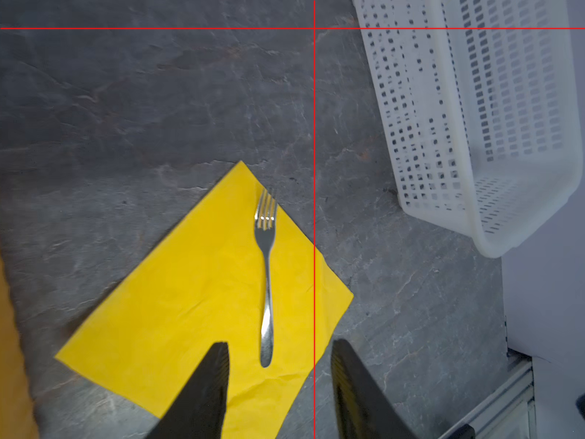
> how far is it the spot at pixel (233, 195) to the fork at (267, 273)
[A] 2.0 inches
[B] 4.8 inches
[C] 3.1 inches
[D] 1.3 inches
C
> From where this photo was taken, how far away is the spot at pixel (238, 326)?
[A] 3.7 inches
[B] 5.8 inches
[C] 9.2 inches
C
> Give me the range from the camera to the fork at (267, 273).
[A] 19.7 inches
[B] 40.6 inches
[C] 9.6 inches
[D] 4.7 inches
C
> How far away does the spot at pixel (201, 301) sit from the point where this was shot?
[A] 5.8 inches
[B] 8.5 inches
B
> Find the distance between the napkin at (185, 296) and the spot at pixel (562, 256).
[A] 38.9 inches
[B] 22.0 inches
B
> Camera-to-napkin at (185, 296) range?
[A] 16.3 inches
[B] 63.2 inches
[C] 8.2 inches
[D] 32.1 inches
C
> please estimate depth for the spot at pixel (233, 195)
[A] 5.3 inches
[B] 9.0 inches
B
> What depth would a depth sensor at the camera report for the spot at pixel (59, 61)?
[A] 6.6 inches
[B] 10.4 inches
A
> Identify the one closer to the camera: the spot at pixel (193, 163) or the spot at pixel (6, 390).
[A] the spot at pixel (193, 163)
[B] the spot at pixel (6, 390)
B
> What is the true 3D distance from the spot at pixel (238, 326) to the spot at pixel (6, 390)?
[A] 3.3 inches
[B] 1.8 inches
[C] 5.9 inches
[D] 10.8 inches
C
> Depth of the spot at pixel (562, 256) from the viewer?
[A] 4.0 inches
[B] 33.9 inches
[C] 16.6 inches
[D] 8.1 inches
C
